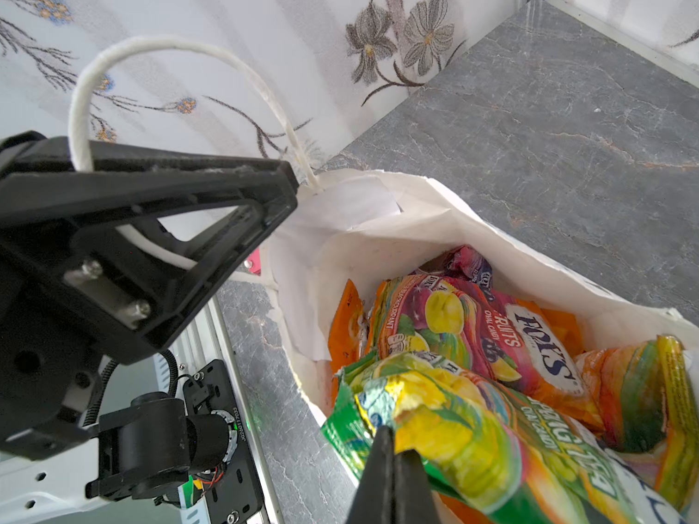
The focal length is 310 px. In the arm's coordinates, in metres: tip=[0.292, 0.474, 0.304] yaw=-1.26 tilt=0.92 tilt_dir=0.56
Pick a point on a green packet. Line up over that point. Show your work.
Green packet: pixel (489, 455)
Spot straight below the gripper: (389, 444)
Error right in the picture ~ 0.029 m
Error up in the picture ~ -0.002 m
Picture right, in the arm's axes = (cos(yaw), sin(yaw)) = (cos(-1.26), sin(-1.26)) = (0.306, -0.952)
Picture up, in the arm's axes = (-sin(yaw), cos(yaw)) = (0.952, 0.306)
Move = error right * picture right + error up * picture up = 0.029 * (0.306, -0.952) + (-0.002) * (0.952, 0.306) = (0.007, -0.028) m
Target = tip + move = (0.292, 0.474) + (0.007, -0.028) = (0.299, 0.446) m
Length of the move = sqrt(0.007**2 + (-0.028)**2) = 0.029 m
Already lined up (within 0.02 m)? 0.029 >= 0.02, so no
